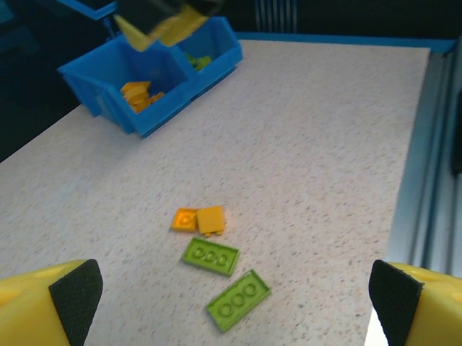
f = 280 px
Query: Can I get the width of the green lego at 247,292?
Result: It's about 0.033 m across.
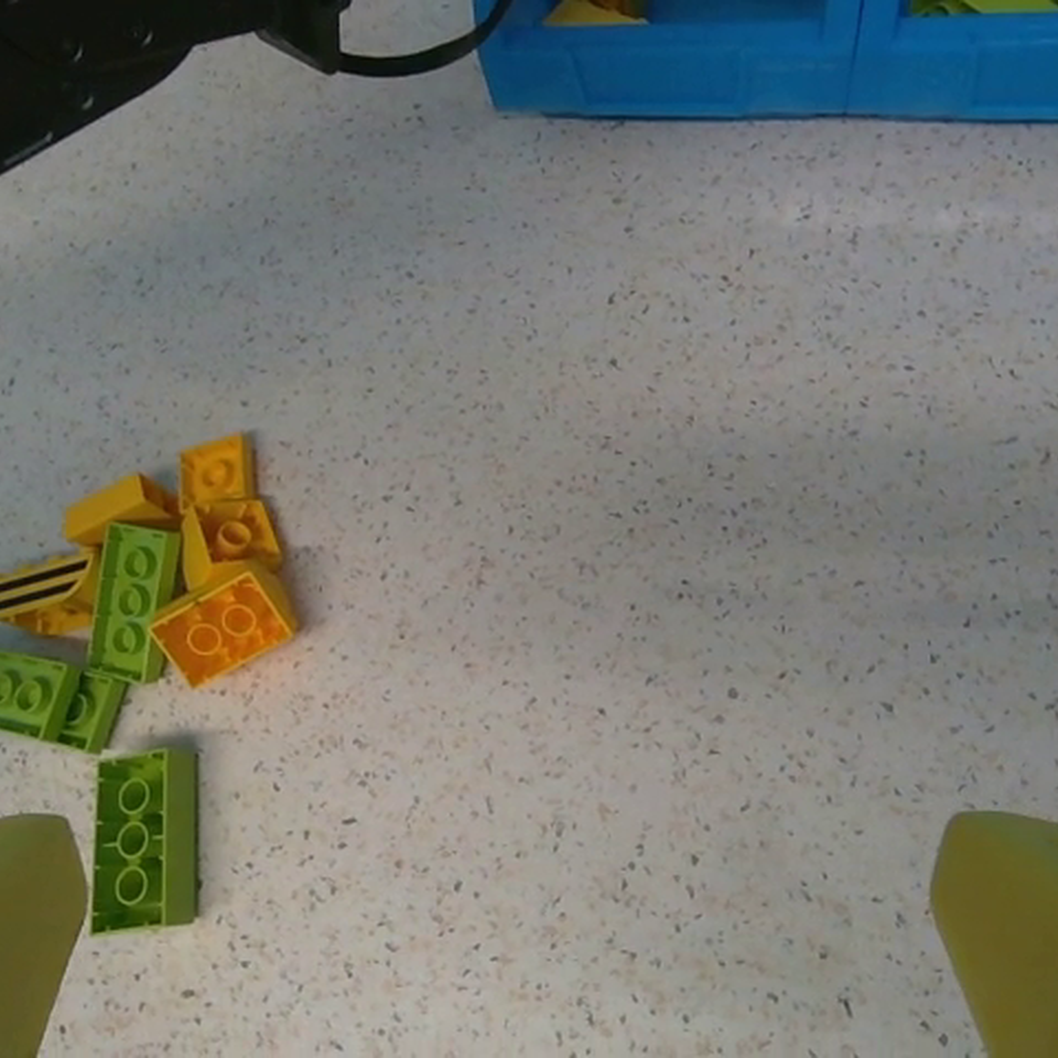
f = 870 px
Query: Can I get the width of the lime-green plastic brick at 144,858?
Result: It's about 0.038 m across.
